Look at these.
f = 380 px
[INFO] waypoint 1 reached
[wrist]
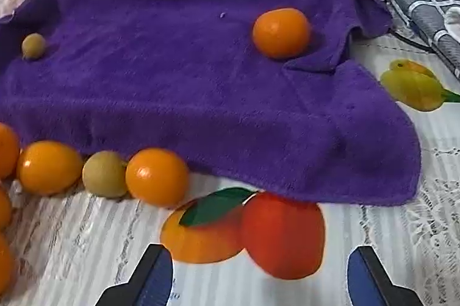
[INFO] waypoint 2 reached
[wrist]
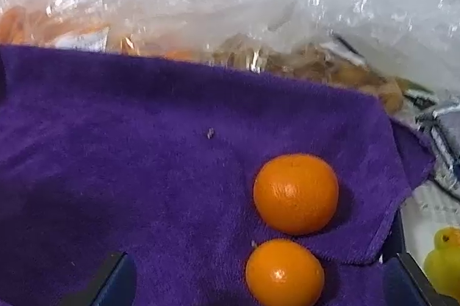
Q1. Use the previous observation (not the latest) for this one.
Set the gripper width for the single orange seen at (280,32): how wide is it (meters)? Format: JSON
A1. {"result_m": 0.044}

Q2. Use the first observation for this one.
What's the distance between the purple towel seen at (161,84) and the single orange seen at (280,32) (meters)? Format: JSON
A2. {"result_m": 0.093}

